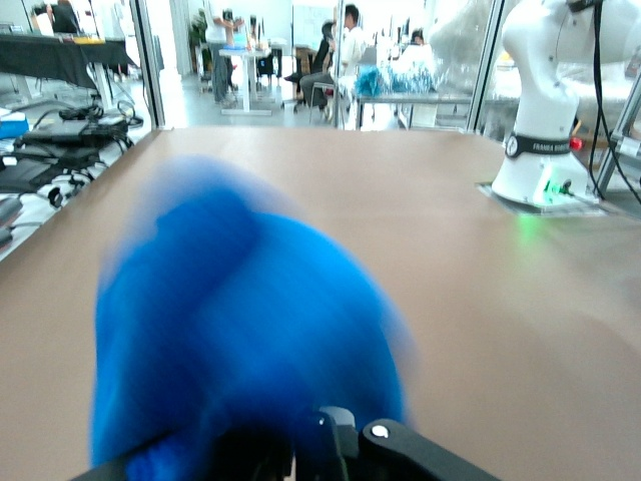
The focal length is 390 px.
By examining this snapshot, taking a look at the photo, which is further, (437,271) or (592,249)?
(592,249)

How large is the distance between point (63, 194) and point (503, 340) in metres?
0.886

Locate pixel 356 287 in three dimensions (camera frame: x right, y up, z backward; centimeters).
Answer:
(1.1, -1.5, -13.5)

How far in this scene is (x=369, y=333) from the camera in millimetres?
132

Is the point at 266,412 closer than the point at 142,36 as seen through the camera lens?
Yes

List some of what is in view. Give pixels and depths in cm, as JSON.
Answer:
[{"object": "towel", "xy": [235, 332], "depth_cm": 10.8}]

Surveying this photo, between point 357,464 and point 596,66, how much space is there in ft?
2.868

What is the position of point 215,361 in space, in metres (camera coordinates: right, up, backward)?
(-0.029, -0.032, -0.105)

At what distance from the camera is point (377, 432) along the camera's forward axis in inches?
4.30

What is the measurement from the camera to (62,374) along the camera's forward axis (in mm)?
413

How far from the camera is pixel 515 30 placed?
788 mm

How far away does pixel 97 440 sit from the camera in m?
0.103

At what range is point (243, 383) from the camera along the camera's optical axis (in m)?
0.106

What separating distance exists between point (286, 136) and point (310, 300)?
1307mm

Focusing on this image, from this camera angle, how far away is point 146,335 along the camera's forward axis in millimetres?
105

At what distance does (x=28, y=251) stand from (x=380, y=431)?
72.2 centimetres

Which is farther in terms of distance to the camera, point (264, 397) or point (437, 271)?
point (437, 271)

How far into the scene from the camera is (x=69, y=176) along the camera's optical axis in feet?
2.948
